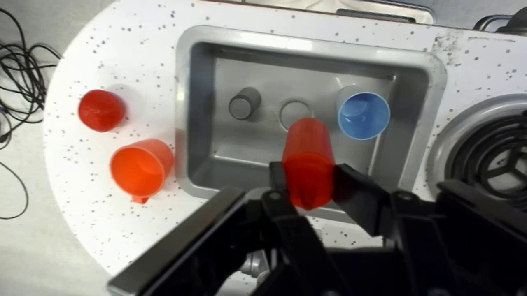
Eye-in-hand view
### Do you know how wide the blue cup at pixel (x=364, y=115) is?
4.9 cm

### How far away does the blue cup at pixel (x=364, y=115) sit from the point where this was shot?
30.6 cm

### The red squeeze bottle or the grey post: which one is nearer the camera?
the red squeeze bottle

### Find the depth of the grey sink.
32.3 cm

